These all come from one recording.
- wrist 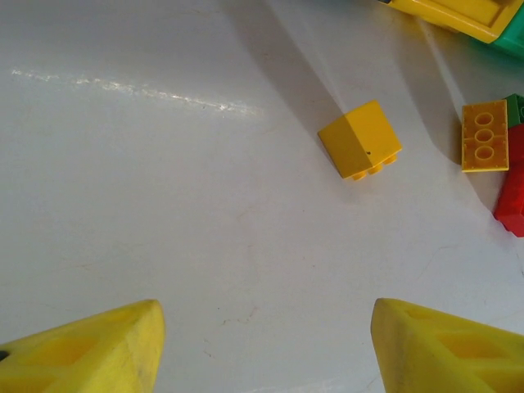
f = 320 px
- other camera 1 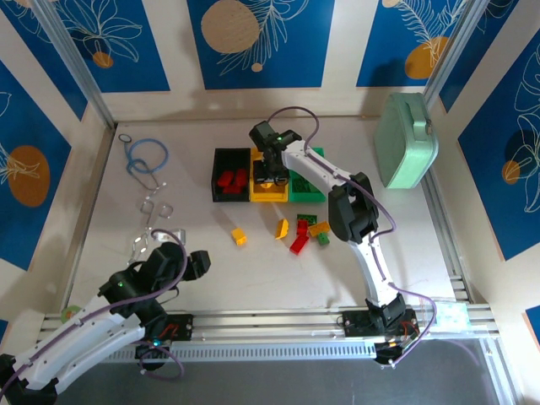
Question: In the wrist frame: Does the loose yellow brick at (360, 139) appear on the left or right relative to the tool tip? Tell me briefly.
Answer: Right, judging by the image.

